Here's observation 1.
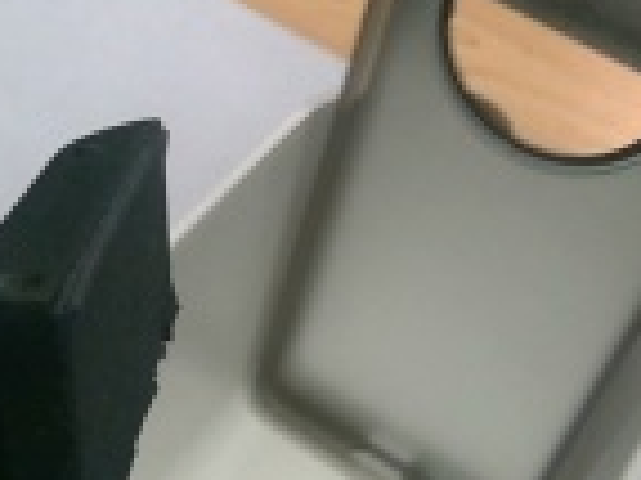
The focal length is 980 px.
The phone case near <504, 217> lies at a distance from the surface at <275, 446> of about 0.10 m.
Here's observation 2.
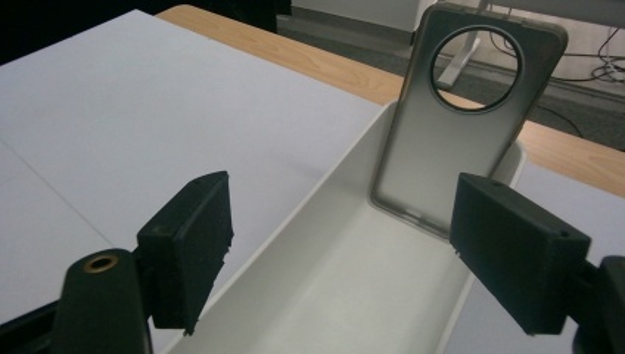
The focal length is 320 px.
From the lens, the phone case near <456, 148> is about 0.23 m away.
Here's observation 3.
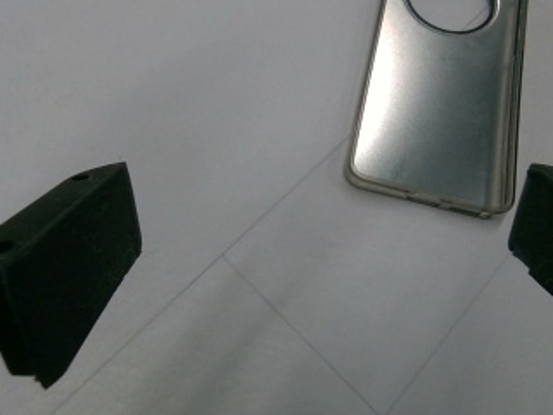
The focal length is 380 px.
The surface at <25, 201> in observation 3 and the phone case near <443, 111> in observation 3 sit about 0.20 m from each other.
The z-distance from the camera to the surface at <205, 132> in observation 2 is 0.37 m.
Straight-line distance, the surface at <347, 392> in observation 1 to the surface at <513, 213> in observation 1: 0.08 m.
